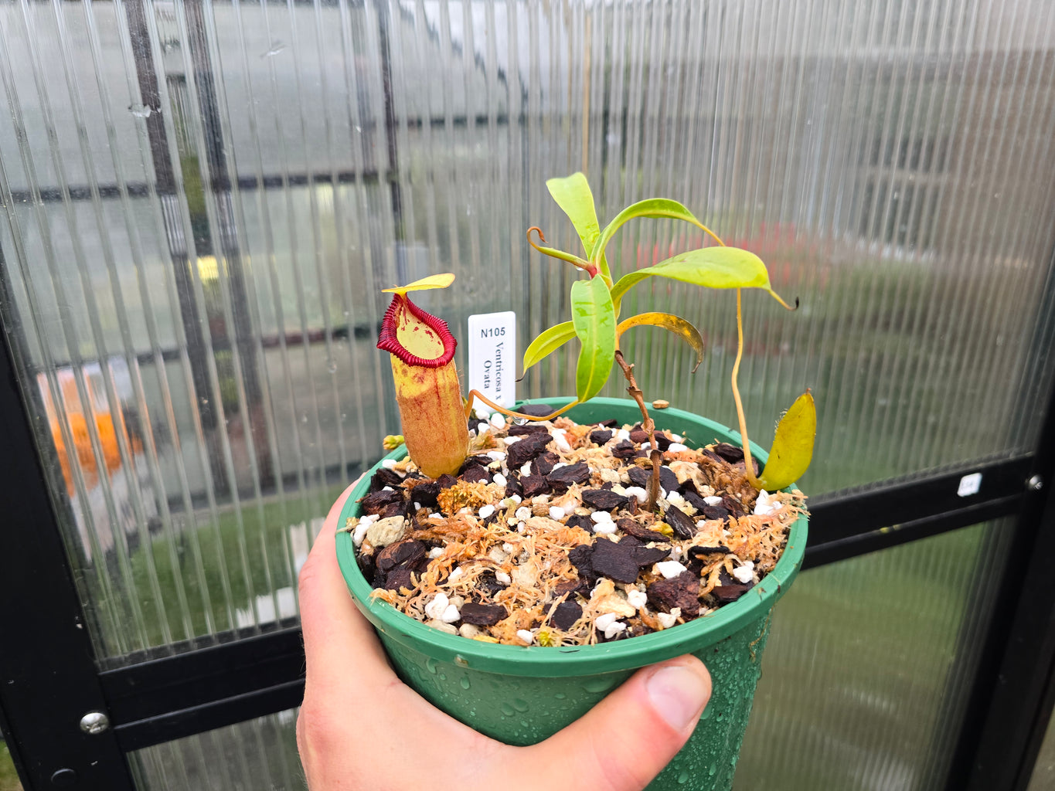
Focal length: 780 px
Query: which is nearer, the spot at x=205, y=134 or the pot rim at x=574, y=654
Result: The pot rim at x=574, y=654, by the look of it.
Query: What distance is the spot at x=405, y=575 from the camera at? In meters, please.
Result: I'd say 0.259 m.
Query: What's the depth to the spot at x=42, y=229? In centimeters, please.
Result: Somewhere near 31.3 cm.
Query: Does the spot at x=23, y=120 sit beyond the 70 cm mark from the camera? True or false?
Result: false
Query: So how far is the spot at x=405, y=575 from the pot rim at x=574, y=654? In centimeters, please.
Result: Somewhere around 6.8 cm.
